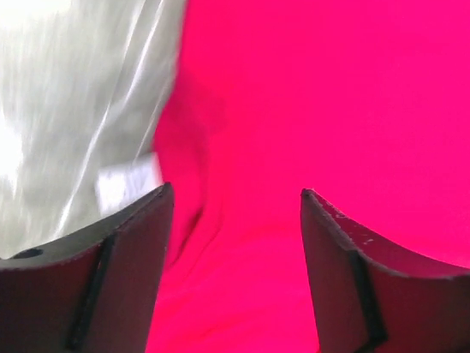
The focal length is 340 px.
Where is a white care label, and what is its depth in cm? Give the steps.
Location: (124, 182)
Endpoints: (97, 194), (160, 175)
Size in pixels = √((160 - 97)² + (194 - 175)²) = 66 px
Real size ≈ 4.5 cm
Distance = focal length · real size / size in pixels = 340 · 4.5 / 66 = 23.2 cm
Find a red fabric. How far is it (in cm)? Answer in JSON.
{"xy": [354, 74], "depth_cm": 30.7}
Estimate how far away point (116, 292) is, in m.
0.084
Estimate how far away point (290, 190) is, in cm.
31.0
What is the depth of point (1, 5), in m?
0.182
